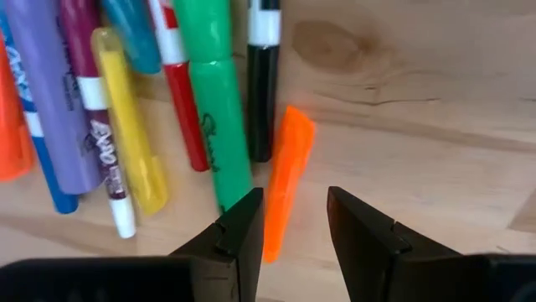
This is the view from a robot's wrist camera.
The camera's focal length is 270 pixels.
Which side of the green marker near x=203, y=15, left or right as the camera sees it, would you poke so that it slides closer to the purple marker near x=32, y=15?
right

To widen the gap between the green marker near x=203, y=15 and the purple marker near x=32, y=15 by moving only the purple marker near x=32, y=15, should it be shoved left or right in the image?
left

